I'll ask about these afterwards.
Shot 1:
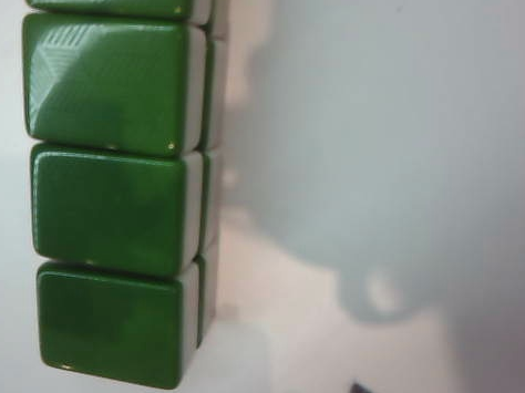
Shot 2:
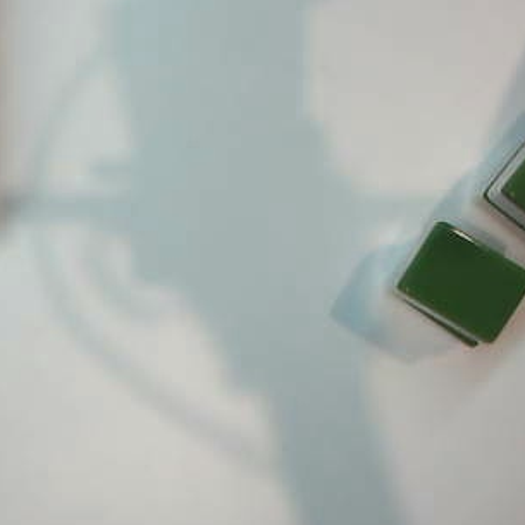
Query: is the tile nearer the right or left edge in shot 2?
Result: right
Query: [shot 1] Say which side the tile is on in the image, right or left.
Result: left
